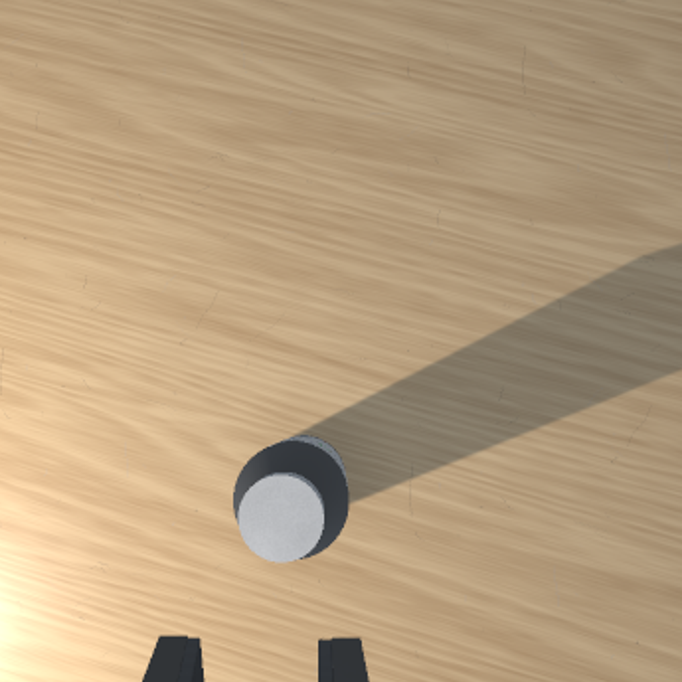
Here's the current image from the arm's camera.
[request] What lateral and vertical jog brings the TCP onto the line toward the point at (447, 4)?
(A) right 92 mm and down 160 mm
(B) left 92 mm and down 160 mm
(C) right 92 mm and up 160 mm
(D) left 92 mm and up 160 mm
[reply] (C)
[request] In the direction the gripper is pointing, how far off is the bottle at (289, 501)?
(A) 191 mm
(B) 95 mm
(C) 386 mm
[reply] (B)
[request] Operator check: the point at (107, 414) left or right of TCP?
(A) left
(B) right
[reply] (A)
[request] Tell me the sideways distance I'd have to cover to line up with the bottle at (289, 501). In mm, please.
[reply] right 3 mm
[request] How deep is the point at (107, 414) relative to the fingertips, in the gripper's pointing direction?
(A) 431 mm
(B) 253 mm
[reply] (B)
